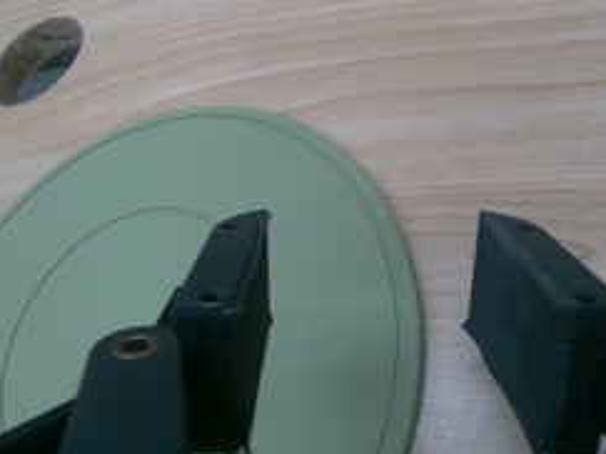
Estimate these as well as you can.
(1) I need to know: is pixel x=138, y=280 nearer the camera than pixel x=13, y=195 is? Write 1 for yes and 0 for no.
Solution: 1
